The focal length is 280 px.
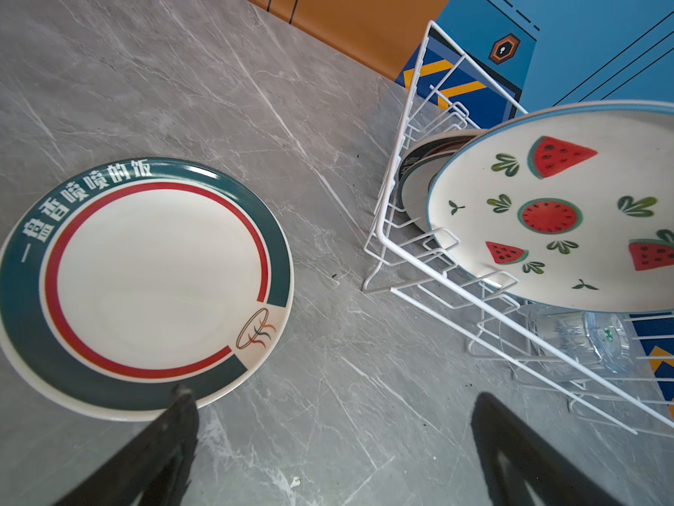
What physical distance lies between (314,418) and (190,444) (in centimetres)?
16.2

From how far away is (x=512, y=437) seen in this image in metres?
0.077

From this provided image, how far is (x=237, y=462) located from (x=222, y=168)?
230mm

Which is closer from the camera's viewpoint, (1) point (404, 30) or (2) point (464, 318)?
(2) point (464, 318)

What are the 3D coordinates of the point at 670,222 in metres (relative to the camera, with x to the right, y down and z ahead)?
(0.212, -0.018, 0.179)

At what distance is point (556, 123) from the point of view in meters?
0.165

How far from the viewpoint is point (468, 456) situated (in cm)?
28.6

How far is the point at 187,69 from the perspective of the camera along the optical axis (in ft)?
0.979

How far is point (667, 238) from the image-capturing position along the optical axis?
186 mm

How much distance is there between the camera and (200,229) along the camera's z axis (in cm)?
23.6

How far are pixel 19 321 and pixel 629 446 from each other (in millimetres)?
695

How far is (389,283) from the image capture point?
319 millimetres

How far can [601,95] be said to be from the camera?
0.552 m

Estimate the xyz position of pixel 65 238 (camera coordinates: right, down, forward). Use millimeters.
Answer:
(-181, -9, 189)

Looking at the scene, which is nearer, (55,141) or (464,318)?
(55,141)

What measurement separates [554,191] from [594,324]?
23.2 centimetres

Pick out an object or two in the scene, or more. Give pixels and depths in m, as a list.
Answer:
- dark-rimmed plate (140, 285): 0.207 m
- watermelon plate (591, 210): 0.194 m

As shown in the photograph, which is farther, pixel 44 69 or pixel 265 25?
pixel 265 25
